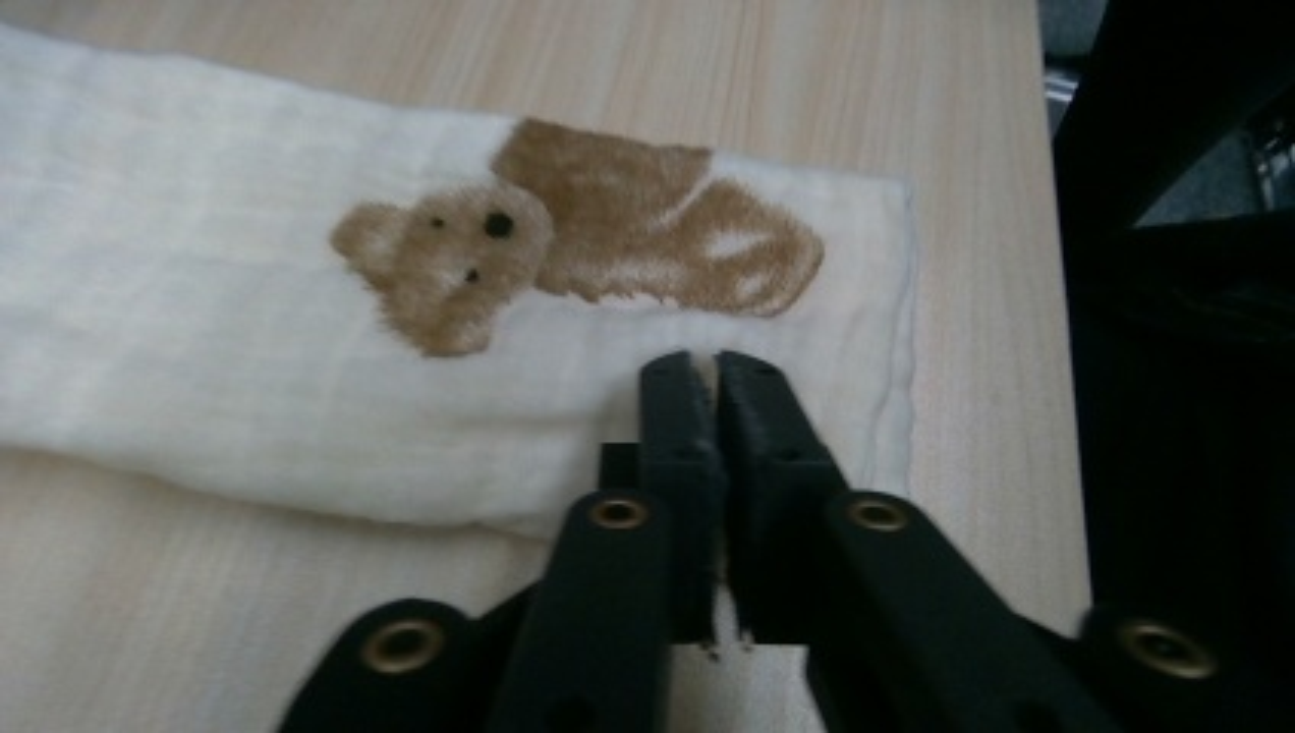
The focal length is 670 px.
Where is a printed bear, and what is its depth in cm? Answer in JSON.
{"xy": [606, 221], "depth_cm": 11.8}
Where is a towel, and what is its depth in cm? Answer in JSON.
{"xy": [349, 294], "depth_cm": 10.5}
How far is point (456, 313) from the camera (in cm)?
10.5
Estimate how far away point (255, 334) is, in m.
0.098
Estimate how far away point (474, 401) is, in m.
0.099
